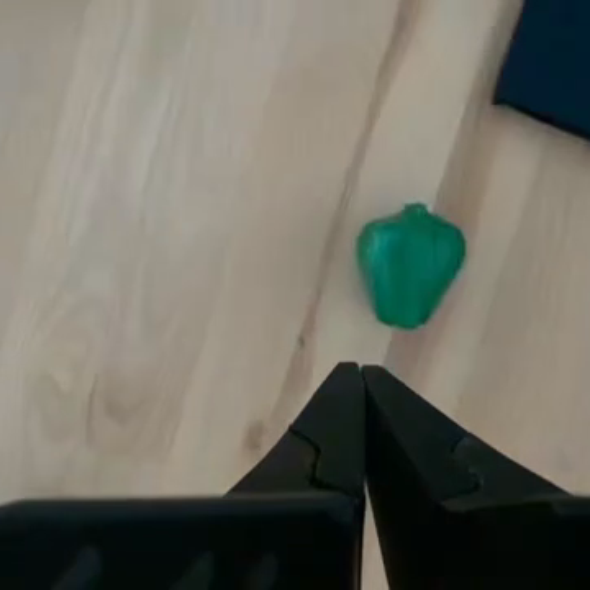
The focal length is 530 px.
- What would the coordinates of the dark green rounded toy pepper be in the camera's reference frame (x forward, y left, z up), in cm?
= (25.2, -4.3, 2.7)
